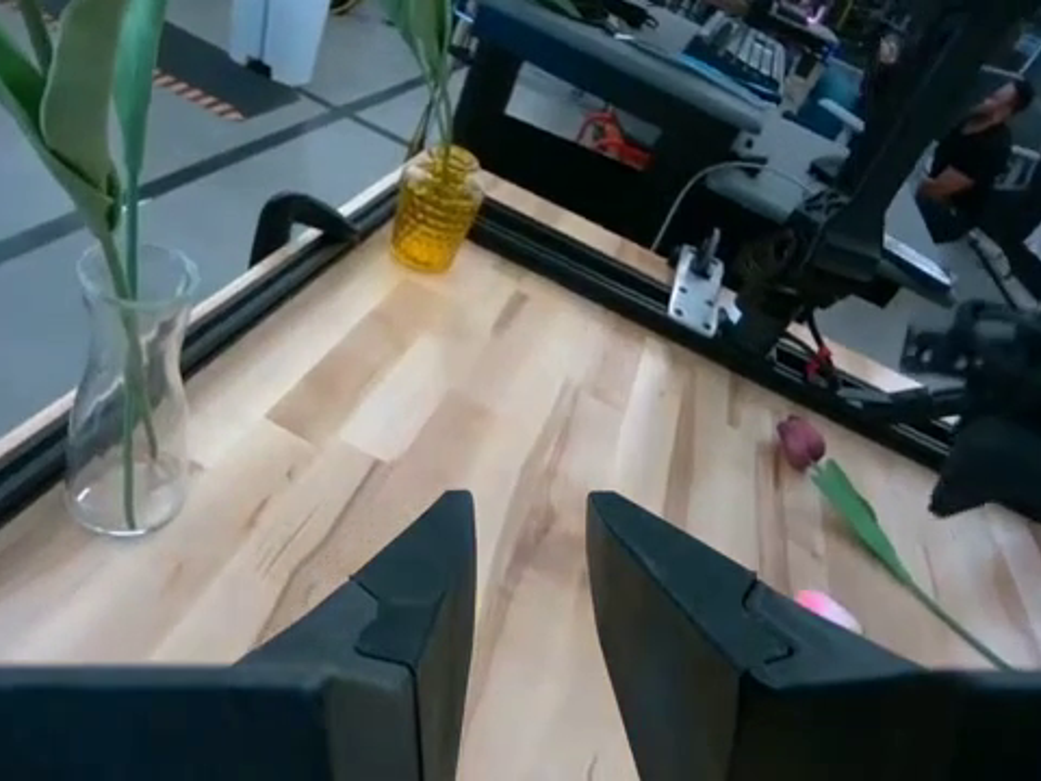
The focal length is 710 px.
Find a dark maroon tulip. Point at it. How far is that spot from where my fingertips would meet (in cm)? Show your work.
Where the fingertips would meet: pixel (535, 520), depth ~ 11.0 cm
Dark maroon tulip: pixel (803, 443), depth ~ 58.8 cm
Ahead = object depth - fingertip depth = 58.8 - 11.0 = 47.8 cm
Right of the fingertips ~ 27.0 cm
Down from the fingertips ~ 2.0 cm
Total distance = sqrt(ahead**2 + right**2 + down**2) = sqrt(47.8**2 + 27.0**2 + 2.0**2) = 54.9 cm
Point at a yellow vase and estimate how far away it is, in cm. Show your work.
Location: (443, 194)
Opposite edges: (429, 272), (447, 147)
Size in the image = sqrt((447 - 429)**2 + (272 - 147)**2) = 126 px
Real size ~ 10.7 cm
Distance = focal length * real size / size in the image = 710 * 10.7 / 126 = 60.3 cm
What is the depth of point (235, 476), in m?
0.40
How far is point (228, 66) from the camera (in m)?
3.02
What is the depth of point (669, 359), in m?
0.66
